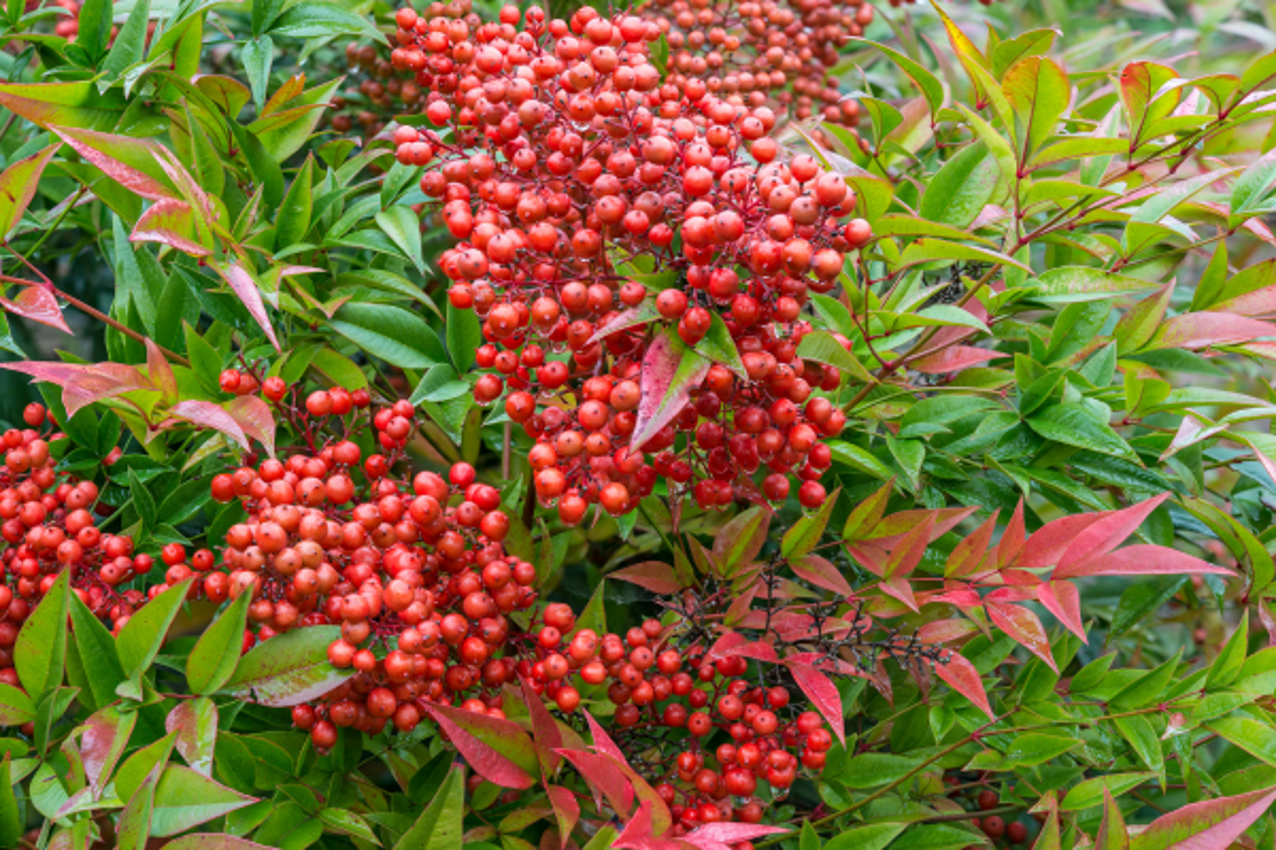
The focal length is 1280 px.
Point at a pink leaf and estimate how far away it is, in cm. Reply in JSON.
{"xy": [1143, 564], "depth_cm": 35.4}
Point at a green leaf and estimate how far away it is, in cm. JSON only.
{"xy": [953, 253], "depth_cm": 35.0}
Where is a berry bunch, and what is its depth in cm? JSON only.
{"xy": [373, 566], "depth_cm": 35.6}
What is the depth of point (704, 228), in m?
0.312
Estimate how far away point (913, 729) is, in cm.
44.0
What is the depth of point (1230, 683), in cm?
39.3
